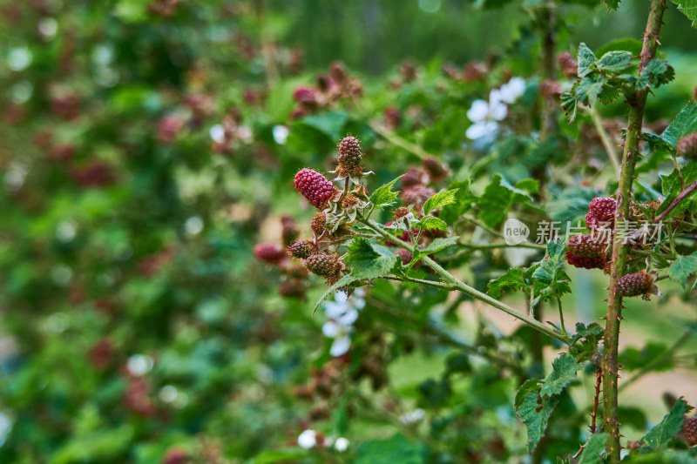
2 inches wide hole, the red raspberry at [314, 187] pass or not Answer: yes
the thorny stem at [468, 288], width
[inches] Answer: roughly 0.2 inches
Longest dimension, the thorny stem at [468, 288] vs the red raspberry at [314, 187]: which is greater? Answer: the thorny stem
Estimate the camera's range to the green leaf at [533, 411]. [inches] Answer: roughly 19.2 inches
